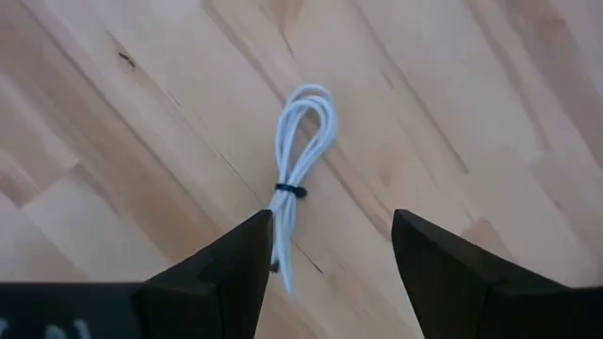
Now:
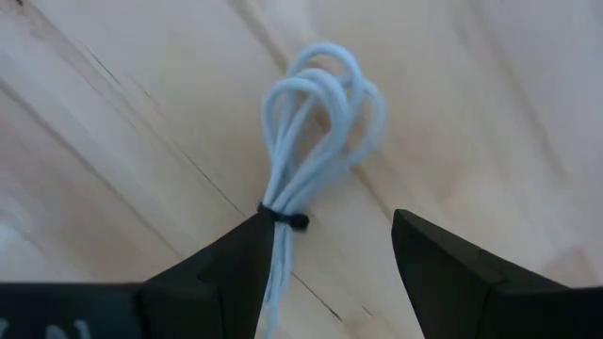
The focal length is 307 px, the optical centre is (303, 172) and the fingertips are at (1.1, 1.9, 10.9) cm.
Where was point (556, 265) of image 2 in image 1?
[473, 232]
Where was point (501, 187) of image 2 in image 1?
[424, 175]
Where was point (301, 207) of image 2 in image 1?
[299, 184]
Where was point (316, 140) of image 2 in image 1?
[303, 142]
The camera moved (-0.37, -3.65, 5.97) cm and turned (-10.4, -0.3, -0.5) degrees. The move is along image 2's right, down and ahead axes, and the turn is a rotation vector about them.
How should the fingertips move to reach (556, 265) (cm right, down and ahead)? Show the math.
Match in image 1: (473, 232)
Lens distortion: small
With the camera's turn undone = (473, 232) rotated by (10.4, 0.3, 0.5) degrees = (472, 177)
Parallax in y = 177 - 265 = -88 px
Pixels from centre = 177 - 172 = 5 px
Depth = (focal length * move down - pixels from centre * move ahead) / parallax = (307 * (-3.65) - 5 * 5.97) / (-88) = (-1120.55 - 29.85) / (-88) = -1150.4 / (-88) = 13.1 cm
Right of the camera = (x - centre x) * depth / focal length = (556 - 303) * 13.1 / 307 = 10.8 cm
Down from the camera = (y - centre y) * depth / focal length = (265 - 172) * 13.1 / 307 = 4.0 cm
Offset = (right, down, depth) - fingertips = (10.8, 4.0, 13.1) - (1.1, 1.9, 10.9) = (9.7, 2.1, 2.2) cm
Between the fingers? no
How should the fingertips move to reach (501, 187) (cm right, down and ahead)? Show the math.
Match in image 1: (424, 175)
Lens distortion: small
With the camera's turn undone = (424, 175) rotated by (10.4, 0.3, 0.5) degrees = (428, 120)
Parallax in x = 428 - 501 = -73 px
Pixels from centre = 428 - 303 = 125 px
Depth = (focal length * move right - pixels from centre * move ahead) / parallax = (307 * (-0.37) - 125 * 5.97) / (-73) = (-113.59 - 746.25) / (-73) = -859.84 / (-73) = 11.8 cm
Right of the camera = (x - centre x) * depth / focal length = (501 - 303) * 11.8 / 307 = 7.6 cm
Down from the camera = (y - centre y) * depth / focal length = (187 - 172) * 11.8 / 307 = 0.6 cm
Offset = (right, down, depth) - fingertips = (7.6, 0.6, 11.8) - (1.1, 1.9, 10.9) = (6.5, -1.3, 0.9) cm
Between the fingers? no
